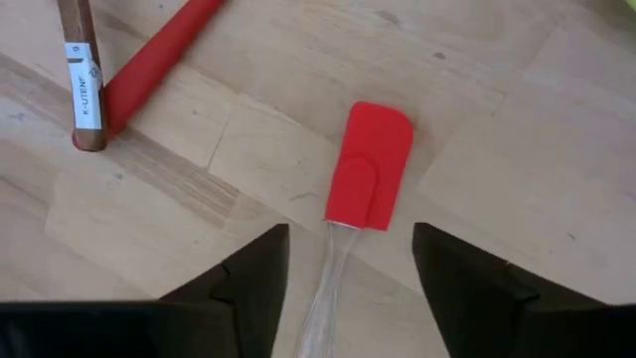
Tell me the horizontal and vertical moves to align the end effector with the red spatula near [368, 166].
Right 1.2 centimeters; up 0.9 centimeters
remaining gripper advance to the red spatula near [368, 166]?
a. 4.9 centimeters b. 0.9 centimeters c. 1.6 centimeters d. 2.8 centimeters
a
